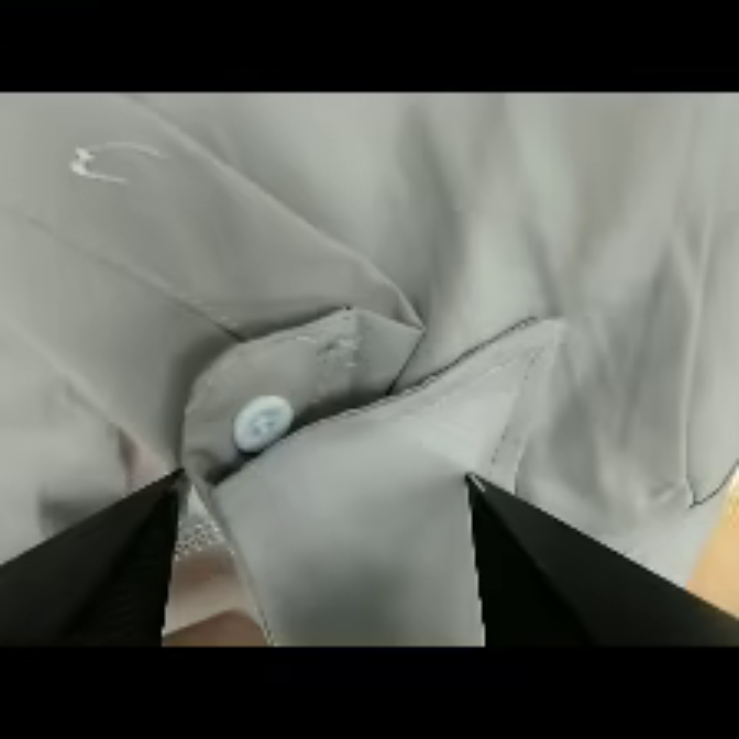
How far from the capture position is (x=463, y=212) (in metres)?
0.14

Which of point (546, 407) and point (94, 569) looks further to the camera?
point (546, 407)

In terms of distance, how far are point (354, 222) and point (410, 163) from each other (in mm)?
14

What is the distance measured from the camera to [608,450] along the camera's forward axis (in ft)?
0.54

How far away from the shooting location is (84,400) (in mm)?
139

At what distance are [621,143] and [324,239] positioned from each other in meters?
0.06

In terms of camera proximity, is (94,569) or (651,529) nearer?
(94,569)

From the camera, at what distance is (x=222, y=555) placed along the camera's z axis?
0.510 ft

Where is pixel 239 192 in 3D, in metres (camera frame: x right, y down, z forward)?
(-0.014, -0.037, 0.130)

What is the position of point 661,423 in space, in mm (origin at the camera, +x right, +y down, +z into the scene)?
(72, 3, 160)

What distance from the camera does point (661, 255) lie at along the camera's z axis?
14.6cm

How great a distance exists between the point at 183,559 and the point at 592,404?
9.1 centimetres

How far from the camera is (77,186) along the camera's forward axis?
12.6 centimetres

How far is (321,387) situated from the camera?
0.478 feet

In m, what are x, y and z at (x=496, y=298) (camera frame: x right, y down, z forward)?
(0.034, -0.022, 0.147)

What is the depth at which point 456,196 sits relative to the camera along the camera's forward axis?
0.14 metres

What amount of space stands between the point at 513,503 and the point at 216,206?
0.239 ft

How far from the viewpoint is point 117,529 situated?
0.395 ft

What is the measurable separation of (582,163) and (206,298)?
0.240 ft

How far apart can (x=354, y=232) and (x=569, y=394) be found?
59mm
